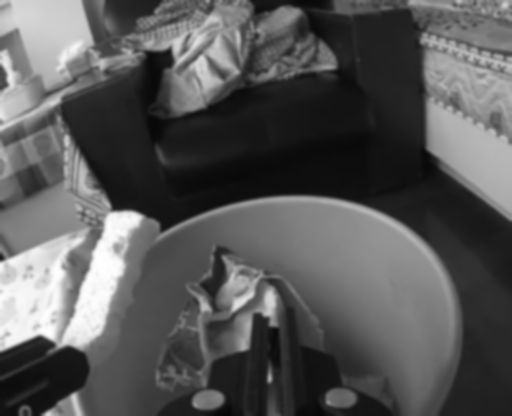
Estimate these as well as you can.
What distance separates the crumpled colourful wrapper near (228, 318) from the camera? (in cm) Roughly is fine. Around 16 centimetres.
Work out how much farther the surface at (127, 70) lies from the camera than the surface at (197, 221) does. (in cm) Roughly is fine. 56 centimetres more distance.
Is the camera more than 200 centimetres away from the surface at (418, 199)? no
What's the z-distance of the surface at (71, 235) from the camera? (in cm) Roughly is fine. Around 37 centimetres.
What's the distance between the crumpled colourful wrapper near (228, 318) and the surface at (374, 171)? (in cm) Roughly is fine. 99 centimetres or so.
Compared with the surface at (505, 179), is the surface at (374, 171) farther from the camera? yes
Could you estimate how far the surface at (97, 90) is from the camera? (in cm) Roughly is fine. The depth is 83 centimetres.
